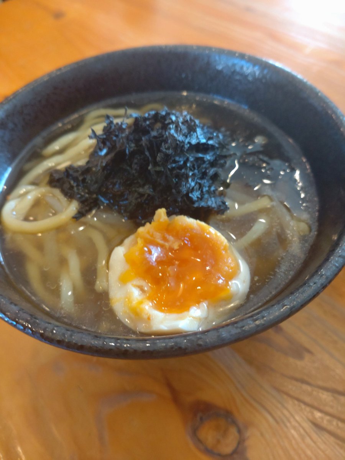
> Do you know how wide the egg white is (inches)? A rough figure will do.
Around 2 in
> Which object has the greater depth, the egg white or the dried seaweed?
The dried seaweed
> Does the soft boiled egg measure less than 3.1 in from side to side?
Yes
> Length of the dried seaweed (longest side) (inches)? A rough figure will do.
Around 3 in
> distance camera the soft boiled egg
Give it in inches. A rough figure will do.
Around 7 in
